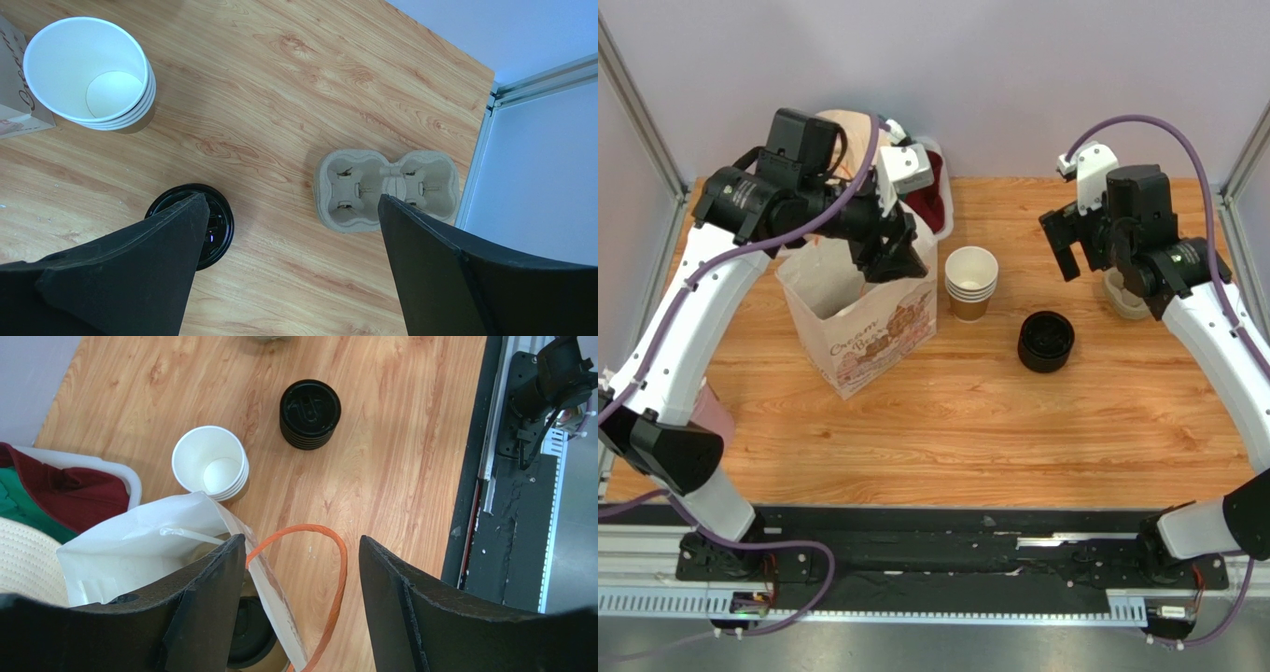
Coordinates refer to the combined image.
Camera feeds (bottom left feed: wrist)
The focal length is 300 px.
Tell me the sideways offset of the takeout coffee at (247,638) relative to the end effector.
Something like 0.06 m to the left.

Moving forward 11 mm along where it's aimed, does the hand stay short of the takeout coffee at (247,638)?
Yep.

